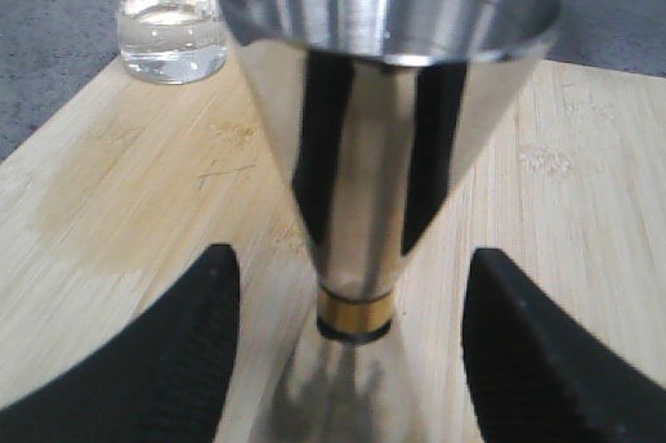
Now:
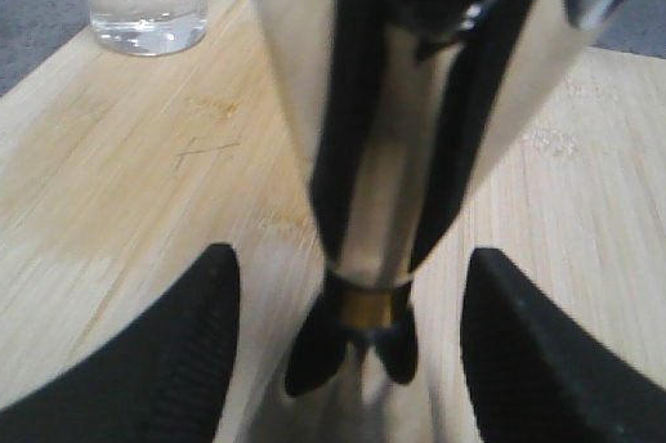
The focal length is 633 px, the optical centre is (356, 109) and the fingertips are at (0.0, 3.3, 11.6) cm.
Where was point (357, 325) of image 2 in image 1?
[348, 330]
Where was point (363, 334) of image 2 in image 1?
[353, 337]
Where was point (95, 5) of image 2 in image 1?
[124, 37]
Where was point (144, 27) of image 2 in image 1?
[170, 57]
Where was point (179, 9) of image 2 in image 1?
[201, 41]
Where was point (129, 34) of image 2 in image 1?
[155, 64]
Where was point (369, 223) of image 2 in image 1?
[349, 246]
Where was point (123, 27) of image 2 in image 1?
[149, 57]
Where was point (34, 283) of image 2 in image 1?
[75, 294]
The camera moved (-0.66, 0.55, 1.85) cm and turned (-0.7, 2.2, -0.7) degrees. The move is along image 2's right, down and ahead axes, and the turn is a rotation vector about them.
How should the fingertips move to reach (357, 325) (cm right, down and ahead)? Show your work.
Same point in image 1: (348, 330)
Lens distortion: small
With the camera's turn undone = (348, 330) rotated by (0.7, -2.2, 0.7) degrees = (321, 321)
Disparity in x = 321 − 357 = -36 px
Pixels from centre = 321 − 356 = -35 px
Depth = (focal length × move right − pixels from centre × move ahead) / disparity = (633 × (-0.66) − (-35) × 1.85) / (-36) = (-417.78 − (-64.75)) / (-36) = -353.03 / (-36) = 9.8 cm
Right of the camera = (x − centre x) × depth / focal length = (357 − 356) × 9.8 / 633 = 0.0 cm
Down from the camera = (y − centre y) × depth / focal length = (325 − 109) × 9.8 / 633 = 3.3 cm
Offset = (right, down, depth) − fingertips = (0.0, 3.3, 9.8) − (0.0, 3.3, 11.6) = (0.0, 0.0, -1.8) cm
Between the fingers? yes
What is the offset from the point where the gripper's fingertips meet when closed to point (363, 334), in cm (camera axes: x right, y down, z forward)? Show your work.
Same point in image 1: (353, 337)
Lens distortion: small
With the camera's turn undone = (353, 337) rotated by (0.7, -2.2, 0.7) degrees = (326, 328)
Disparity in x = 326 − 363 = -37 px
Pixels from centre = 326 − 356 = -30 px
Depth = (focal length × move right − pixels from centre × move ahead) / disparity = (633 × (-0.66) − (-30) × 1.85) / (-37) = (-417.78 − (-55.5)) / (-37) = -362.28 / (-37) = 9.8 cm
Right of the camera = (x − centre x) × depth / focal length = (363 − 356) × 9.8 / 633 = 0.1 cm
Down from the camera = (y − centre y) × depth / focal length = (334 − 109) × 9.8 / 633 = 3.5 cm
Offset = (right, down, depth) − fingertips = (0.1, 3.5, 9.8) − (0.0, 3.3, 11.6) = (0.1, 0.2, -1.8) cm
Between the fingers? yes
